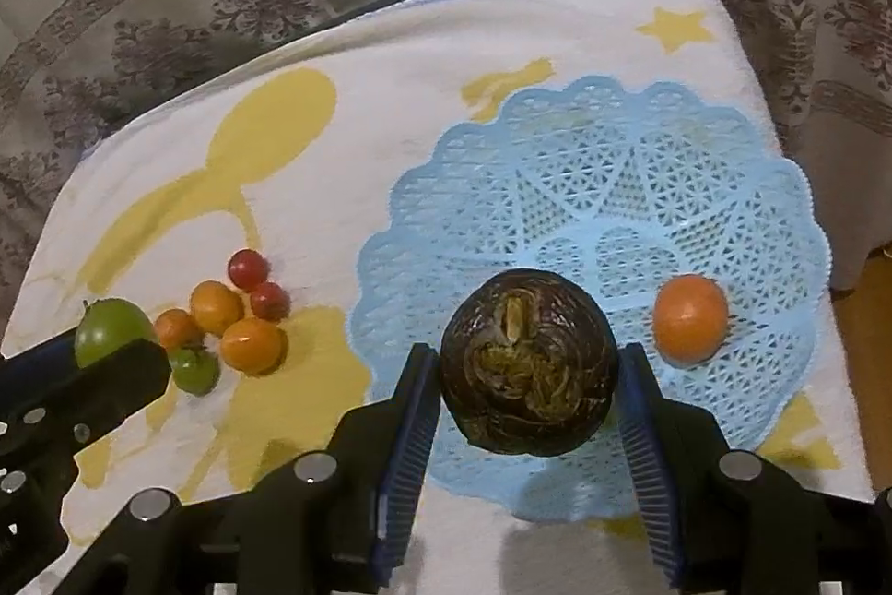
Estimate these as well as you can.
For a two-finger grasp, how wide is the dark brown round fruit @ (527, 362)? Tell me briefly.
3.8 cm wide.
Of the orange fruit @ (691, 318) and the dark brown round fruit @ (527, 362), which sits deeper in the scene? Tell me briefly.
Farther: the orange fruit
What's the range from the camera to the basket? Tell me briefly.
29.5 cm from the camera.
